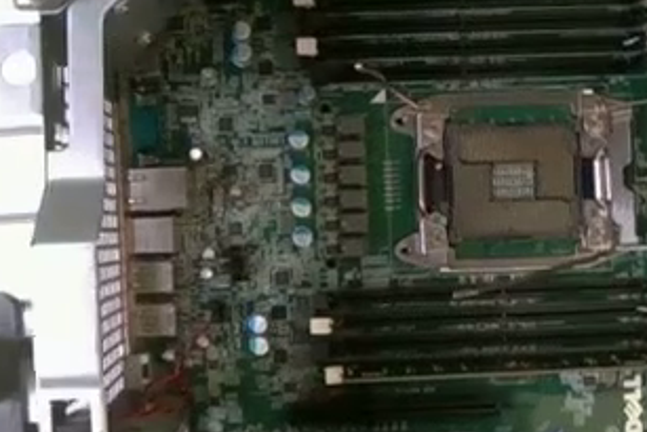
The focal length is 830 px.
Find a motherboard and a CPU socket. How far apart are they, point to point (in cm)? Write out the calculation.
Motherboard: at (485, 241), depth ≈ 35.9 cm
CPU socket: at (521, 192), depth ≈ 35.7 cm
Offset in the image plane ≈ 2.6 cm
Depth offset = 35.9 - 35.7 = 0.2 cm
Distance = sqrt(offset in the image plane^2 + depth offset^2) = sqrt(2.6^2 + 0.2^2) = 2.6 cm
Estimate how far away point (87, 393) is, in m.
0.21
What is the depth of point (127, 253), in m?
0.33
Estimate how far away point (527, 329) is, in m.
0.35
